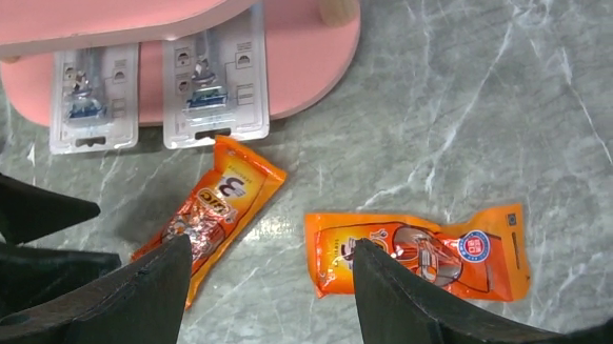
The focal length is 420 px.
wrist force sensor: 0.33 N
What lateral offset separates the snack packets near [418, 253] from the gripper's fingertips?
112 mm right
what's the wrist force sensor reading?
the wrist force sensor reads 0.33 N.
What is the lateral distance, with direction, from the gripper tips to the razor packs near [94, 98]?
183 mm left
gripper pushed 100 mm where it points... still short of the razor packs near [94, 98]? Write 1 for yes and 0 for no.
1
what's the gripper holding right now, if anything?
nothing that i can see
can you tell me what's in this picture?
two orange packets lie on a grey marbled surface near dark gripper fingers, with two clear plastic blister packs by a pink rack at the top left.
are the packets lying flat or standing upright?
lying flat
